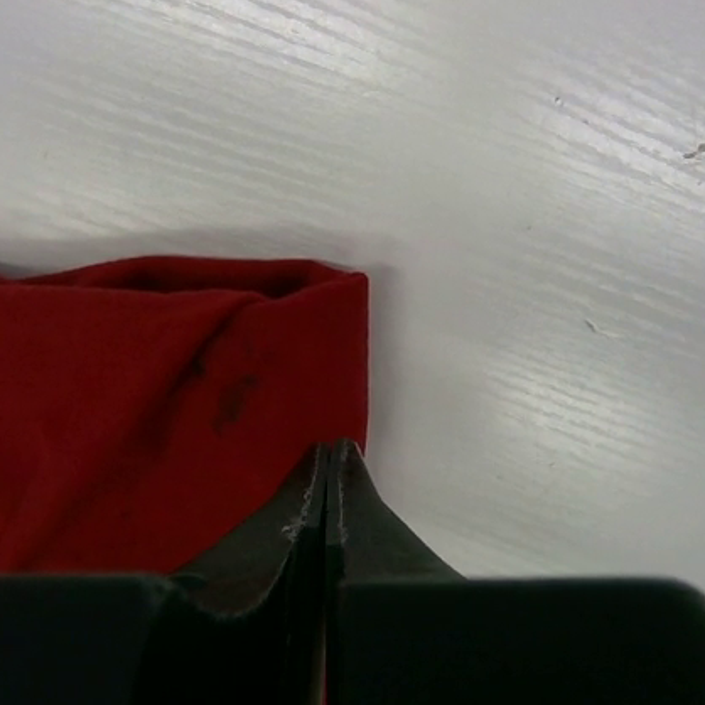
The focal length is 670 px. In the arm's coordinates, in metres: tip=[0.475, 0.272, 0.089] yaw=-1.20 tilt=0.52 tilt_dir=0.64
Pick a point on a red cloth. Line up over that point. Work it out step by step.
Red cloth: at (93, 419)
Going straight down, the gripper lands at: (359, 385)
Offset right in the picture ≈ -0.071 m
Offset up in the picture ≈ -0.007 m
Picture right, in the arm's axes = (cos(yaw), sin(yaw)) = (cos(-1.20), sin(-1.20)) = (0.362, -0.932)
Picture up, in the arm's axes = (-sin(yaw), cos(yaw)) = (0.932, 0.362)
Move = offset right × picture right + offset up × picture up = -0.071 × (0.362, -0.932) + (-0.007) × (0.932, 0.362) = (-0.032, 0.064) m
Goal = tip + move = (0.475, 0.272) + (-0.032, 0.064) = (0.443, 0.336) m
Length of the move = √((-0.032)² + 0.064²) = 0.072 m
Lined up before the move (within 0.02 m)? 0.072 ≥ 0.02, so no
